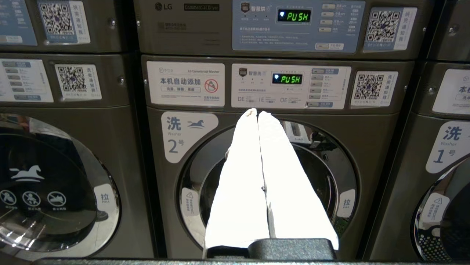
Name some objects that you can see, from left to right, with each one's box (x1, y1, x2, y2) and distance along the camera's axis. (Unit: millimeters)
dark gray washing machine: [0, 53, 154, 264]; 725 mm
dark gray washing machine: [0, 0, 137, 53]; 547 mm
dark gray washing machine: [134, 0, 434, 60]; 535 mm
dark gray washing machine: [142, 55, 414, 259]; 618 mm
dark gray washing machine: [365, 0, 470, 262]; 708 mm

